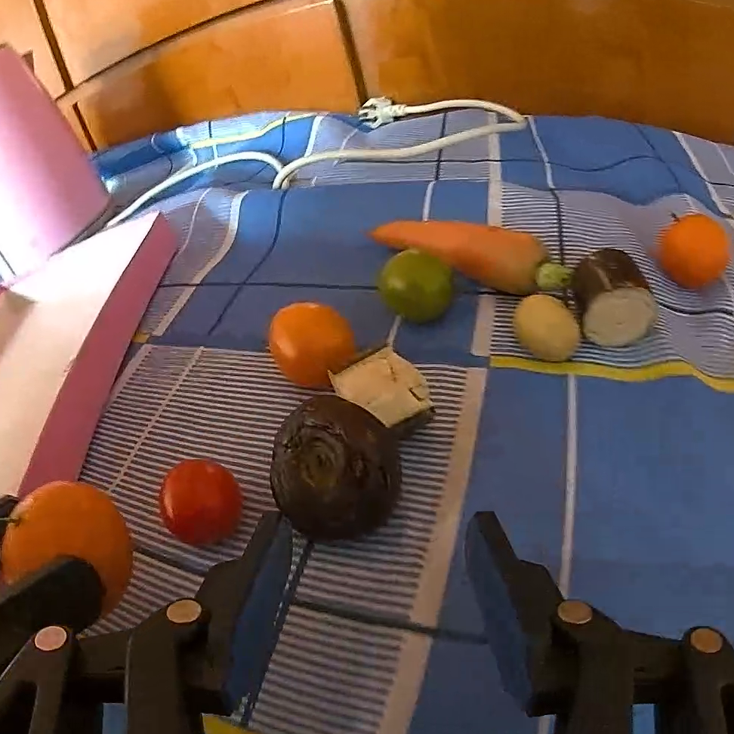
From which side should air be blown at the blue checked cloth near [687, 476] to move it toward the photo's middle, right or left? Return JSON.
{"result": "right"}
Of the tomato near [200, 492] or the green fruit near [414, 281], which one would someone be wrong to call the one on the right in this photo? Return JSON.
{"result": "the tomato"}
A robot reported the green fruit near [414, 281] as the less distant object compared with the dark fruit near [334, 469]. Was that report accurate? Return JSON.
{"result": "no"}
After rotating the image 180 degrees, would the green fruit near [414, 281] be shown lower than the dark fruit near [334, 469]? Return JSON.
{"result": "yes"}
On a mirror-reversed display of this view, which side of the dark fruit near [334, 469] would the tomato near [200, 492] show up on, left or right? Return JSON.
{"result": "right"}
Reading the photo row by row from the bottom, which of the green fruit near [414, 281] or the tomato near [200, 492] would you reach first? Return JSON.
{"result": "the tomato"}
